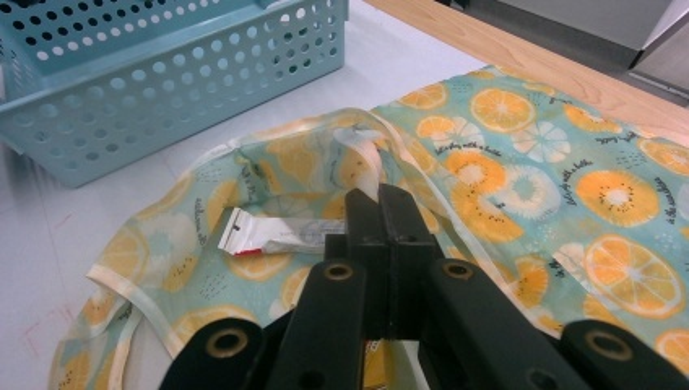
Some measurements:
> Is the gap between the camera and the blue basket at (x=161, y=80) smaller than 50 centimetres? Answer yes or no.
yes
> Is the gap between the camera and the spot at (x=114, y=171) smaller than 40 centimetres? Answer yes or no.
yes
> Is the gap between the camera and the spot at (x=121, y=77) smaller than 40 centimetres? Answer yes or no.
yes
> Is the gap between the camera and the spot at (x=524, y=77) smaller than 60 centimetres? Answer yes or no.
yes
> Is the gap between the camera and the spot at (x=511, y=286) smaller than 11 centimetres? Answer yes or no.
no
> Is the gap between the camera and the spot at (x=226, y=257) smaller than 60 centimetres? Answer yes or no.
yes
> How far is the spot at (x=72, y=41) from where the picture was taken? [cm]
37.2
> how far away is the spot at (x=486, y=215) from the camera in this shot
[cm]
23.7
